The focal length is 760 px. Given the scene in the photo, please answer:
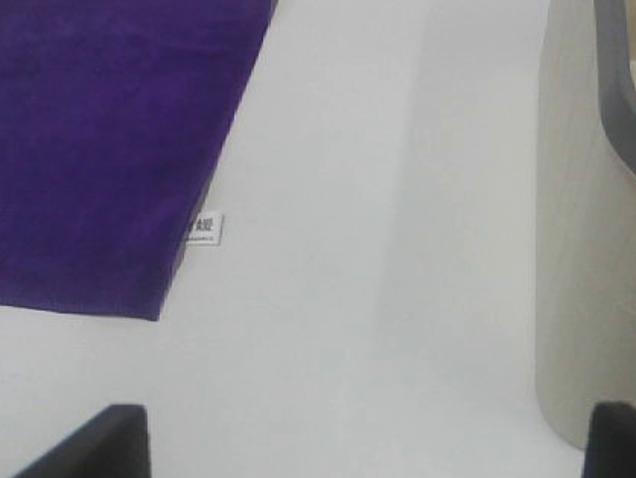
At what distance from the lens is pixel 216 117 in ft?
1.781

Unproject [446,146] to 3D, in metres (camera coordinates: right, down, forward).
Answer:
(0.089, -0.063, 0.521)

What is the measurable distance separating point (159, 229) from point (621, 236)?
0.296 meters

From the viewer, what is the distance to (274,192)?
1.636ft

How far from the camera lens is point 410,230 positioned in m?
0.475

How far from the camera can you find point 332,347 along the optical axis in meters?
0.422

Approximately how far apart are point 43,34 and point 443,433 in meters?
0.435

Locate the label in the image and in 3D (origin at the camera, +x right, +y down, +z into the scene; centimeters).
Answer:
(201, 227), at (-7.2, -0.7, 48.0)

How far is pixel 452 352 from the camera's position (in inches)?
16.43

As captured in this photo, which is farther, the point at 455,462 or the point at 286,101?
the point at 286,101

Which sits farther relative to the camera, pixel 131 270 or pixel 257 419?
pixel 131 270

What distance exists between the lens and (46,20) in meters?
0.619

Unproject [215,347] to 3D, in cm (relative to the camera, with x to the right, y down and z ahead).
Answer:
(-5.7, 6.0, 42.5)

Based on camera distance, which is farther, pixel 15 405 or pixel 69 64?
pixel 69 64

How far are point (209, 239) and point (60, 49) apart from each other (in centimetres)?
22.5

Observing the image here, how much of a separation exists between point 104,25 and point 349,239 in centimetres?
28.6

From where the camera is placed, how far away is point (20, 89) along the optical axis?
1.858 ft

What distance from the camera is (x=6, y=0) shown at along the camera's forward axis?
63.8 cm
